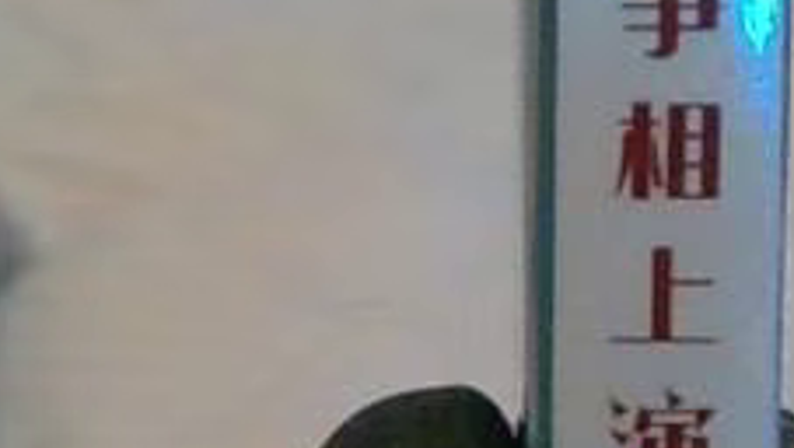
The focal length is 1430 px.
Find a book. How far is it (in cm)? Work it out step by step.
Position in the image: (655, 358)
Edge pixels: (529, 353), (781, 353)
Size in the image = 781 - 529 = 252 px
Actual size ≈ 1.1 cm
Distance from the camera = focal length × actual size / size in the image = 1430 × 1.1 / 252 = 6.2 cm
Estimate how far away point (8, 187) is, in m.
0.559
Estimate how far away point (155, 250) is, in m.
0.520
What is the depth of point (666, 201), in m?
0.063
